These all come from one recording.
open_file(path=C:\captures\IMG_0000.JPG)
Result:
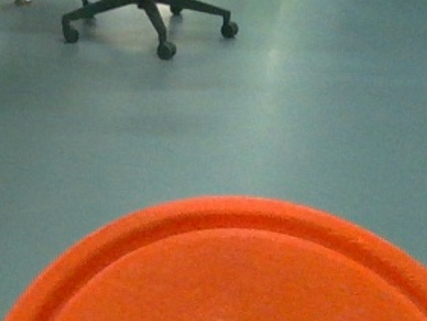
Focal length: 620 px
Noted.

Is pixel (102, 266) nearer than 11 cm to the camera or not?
yes
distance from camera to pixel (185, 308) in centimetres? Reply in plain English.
Pixel (185, 308) sits about 7 cm away.
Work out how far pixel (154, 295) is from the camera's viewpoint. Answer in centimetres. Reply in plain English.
It's about 7 cm away.
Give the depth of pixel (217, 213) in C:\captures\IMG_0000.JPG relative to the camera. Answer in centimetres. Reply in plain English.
Roughly 7 cm.
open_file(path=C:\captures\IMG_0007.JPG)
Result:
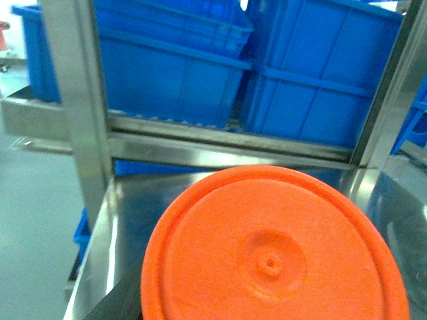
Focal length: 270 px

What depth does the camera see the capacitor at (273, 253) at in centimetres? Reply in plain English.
Looks like 7 cm.
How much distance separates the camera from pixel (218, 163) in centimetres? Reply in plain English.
The camera is 59 cm from pixel (218, 163).
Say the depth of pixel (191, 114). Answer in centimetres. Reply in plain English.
Somewhere near 66 cm.
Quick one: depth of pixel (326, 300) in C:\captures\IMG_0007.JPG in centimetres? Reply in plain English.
It's roughly 7 cm from the lens.
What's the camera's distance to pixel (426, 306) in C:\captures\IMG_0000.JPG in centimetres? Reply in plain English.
Approximately 7 cm.
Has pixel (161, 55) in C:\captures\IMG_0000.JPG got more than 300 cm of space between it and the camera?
no
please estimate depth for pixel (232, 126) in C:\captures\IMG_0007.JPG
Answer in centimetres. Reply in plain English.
It's roughly 71 cm from the lens.
